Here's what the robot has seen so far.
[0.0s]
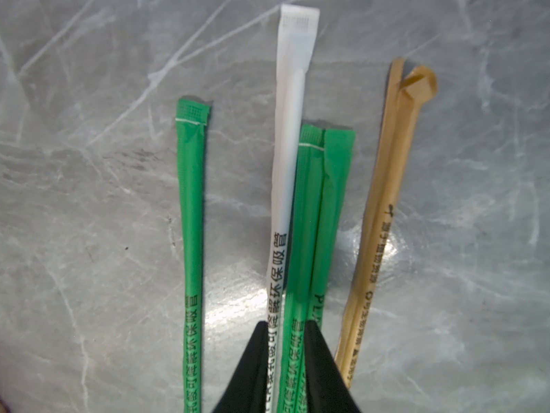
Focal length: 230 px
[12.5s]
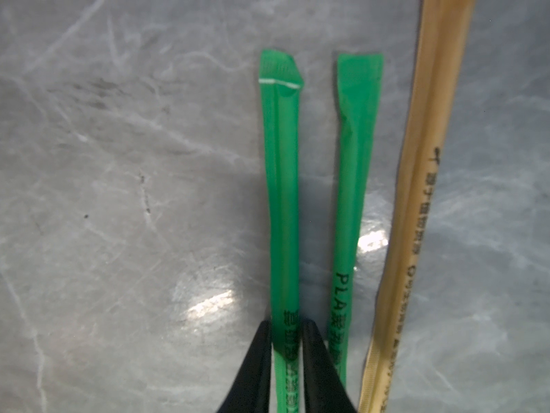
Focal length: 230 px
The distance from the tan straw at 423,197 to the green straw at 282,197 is 2 in.
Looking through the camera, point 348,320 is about 4 in away.
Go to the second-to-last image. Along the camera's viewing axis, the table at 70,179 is 4 in out.
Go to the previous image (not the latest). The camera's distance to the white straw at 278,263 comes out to 4 in.
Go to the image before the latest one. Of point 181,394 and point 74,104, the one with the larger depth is point 181,394.
